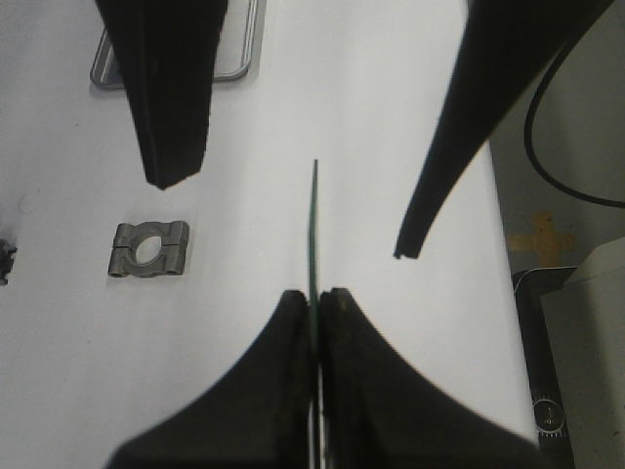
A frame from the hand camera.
Guess how far point 68,259 is from the lens. Give it in cm.

35.6 cm

distance from point 575,128 to point 152,264, in cm?

114.3 cm

I'm trying to figure out if point 462,116 or point 79,329 is closer to the camera. Which?

point 462,116

